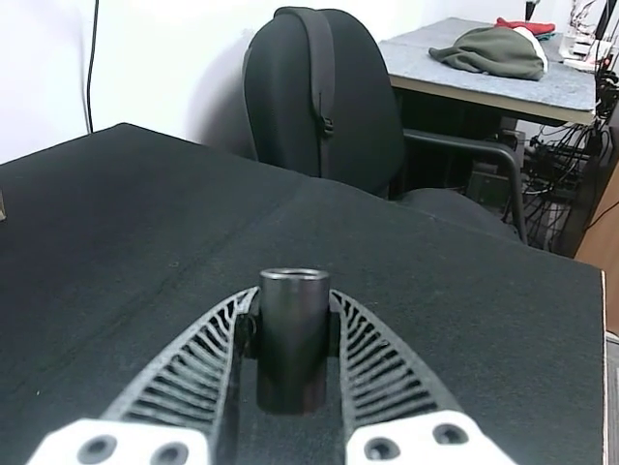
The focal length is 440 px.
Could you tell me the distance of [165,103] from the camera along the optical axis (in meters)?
0.731

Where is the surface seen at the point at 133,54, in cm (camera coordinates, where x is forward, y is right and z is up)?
(65.3, -25.2, 25.2)

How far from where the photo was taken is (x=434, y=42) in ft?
4.411

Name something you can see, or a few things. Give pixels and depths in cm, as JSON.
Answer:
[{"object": "sleeve", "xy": [293, 345], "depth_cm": 11.8}]

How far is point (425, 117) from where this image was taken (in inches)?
43.30

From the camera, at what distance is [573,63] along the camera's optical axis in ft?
3.913

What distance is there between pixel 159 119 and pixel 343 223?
0.440 metres

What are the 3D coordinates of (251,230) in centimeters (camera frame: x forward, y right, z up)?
(41.8, -5.0, -0.4)

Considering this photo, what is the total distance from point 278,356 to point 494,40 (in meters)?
1.122

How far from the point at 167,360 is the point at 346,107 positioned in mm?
750

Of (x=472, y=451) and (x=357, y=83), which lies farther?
(x=357, y=83)

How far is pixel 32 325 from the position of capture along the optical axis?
0.308m

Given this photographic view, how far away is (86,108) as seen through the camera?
617 mm

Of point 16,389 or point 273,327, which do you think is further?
point 16,389

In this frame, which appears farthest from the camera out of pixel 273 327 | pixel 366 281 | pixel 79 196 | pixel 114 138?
pixel 114 138

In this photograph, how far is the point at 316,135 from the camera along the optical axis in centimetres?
74.8

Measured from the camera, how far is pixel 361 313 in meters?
0.117

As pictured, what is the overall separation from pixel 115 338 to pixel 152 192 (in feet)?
0.698
